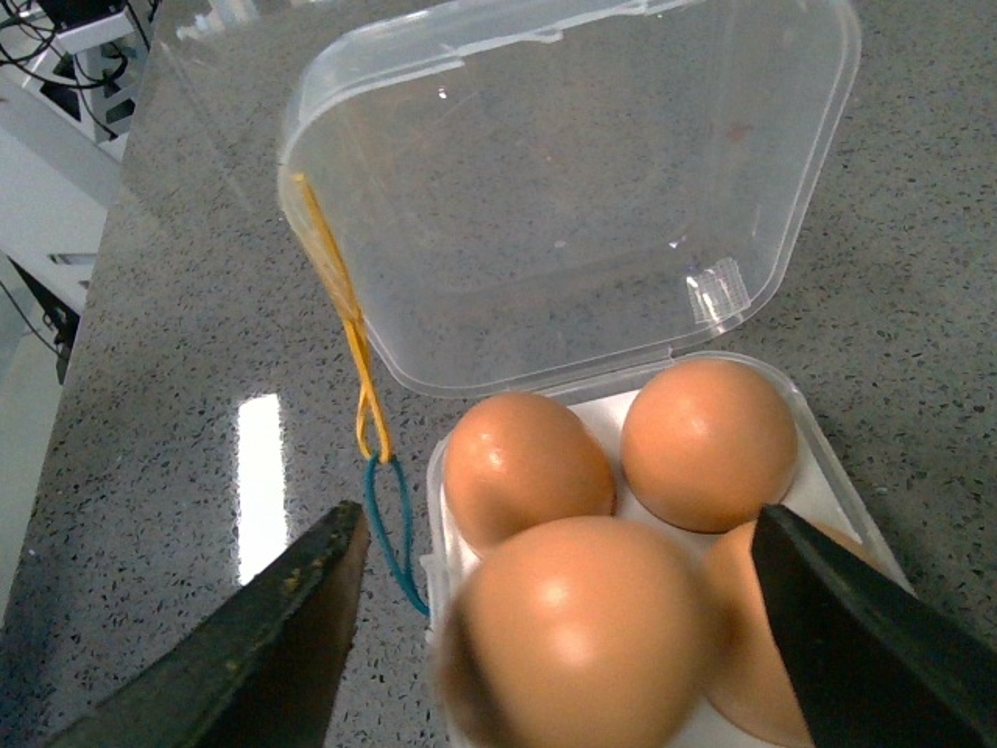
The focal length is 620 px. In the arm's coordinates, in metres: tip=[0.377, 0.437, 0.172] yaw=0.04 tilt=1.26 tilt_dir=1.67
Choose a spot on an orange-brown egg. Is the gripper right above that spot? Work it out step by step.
Orange-brown egg: at (586, 639)
Where the gripper would land: (551, 532)
Gap right in the image ≈ 0.004 m
Gap up in the image ≈ -0.018 m
Image right, in the arm's axes = (cos(yaw), sin(yaw)) = (cos(0.04), sin(0.04)) = (0.999, 0.040)
Image up, in the arm's axes = (-sin(yaw), cos(yaw)) = (-0.040, 0.999)
Move = gap right × image right + gap up × image up = 0.004 × (0.999, 0.040) + (-0.018) × (-0.040, 0.999) = (0.005, -0.018) m
New position = tip + move = (0.377, 0.437) + (0.005, -0.018) = (0.382, 0.419) m
Distance to move = √(0.005² + (-0.018)²) = 0.019 m
Lined up (within 0.02 m)? 0.019 < 0.02, so yes
